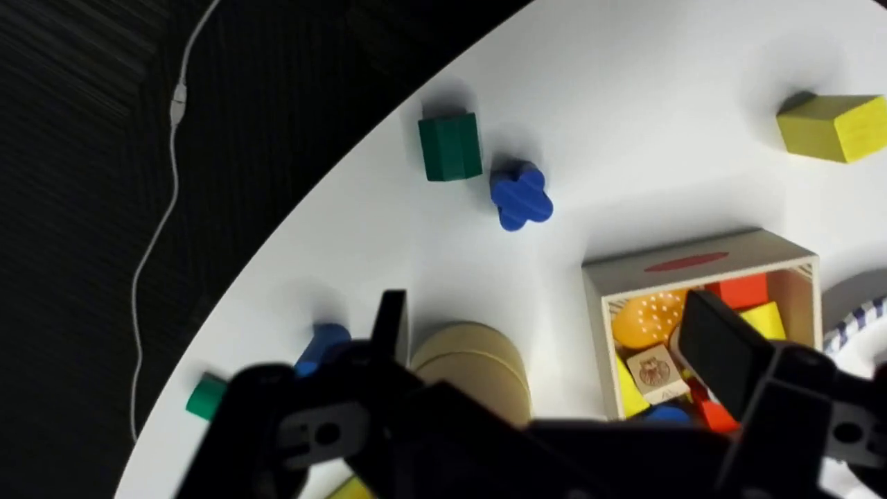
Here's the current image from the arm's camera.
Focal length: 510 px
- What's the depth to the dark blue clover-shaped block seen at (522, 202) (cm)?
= 33.4
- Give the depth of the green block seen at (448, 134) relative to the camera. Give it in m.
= 0.315
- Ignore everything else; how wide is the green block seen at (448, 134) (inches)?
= 1.4
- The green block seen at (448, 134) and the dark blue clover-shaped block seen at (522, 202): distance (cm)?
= 6.6
